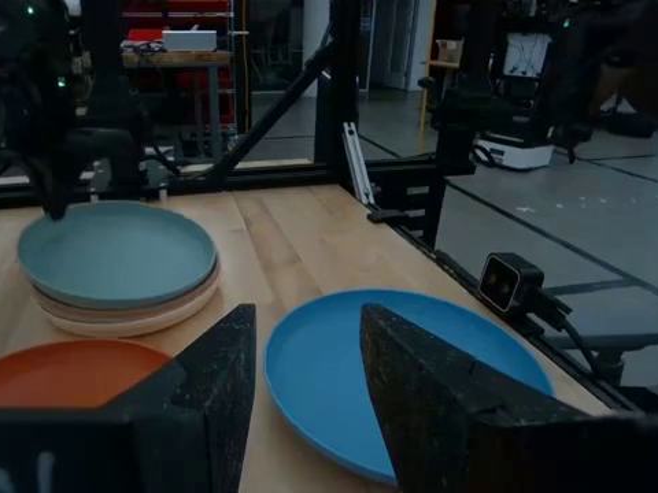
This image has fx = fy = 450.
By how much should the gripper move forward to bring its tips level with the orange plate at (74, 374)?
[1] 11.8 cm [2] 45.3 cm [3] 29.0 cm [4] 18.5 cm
[4]

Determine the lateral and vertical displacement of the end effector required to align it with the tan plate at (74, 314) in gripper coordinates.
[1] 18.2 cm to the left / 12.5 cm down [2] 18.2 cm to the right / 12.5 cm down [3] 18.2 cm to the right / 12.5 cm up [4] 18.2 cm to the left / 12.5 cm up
[1]

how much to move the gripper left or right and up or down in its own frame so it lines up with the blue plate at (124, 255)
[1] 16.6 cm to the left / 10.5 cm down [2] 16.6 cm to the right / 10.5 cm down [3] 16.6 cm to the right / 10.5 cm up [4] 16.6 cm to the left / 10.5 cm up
[1]

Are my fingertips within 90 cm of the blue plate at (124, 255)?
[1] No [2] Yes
[2]

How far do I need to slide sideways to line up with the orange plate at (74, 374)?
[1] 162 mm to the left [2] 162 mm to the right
[1]

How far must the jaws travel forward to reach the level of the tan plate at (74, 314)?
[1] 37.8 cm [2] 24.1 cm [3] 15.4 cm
[2]

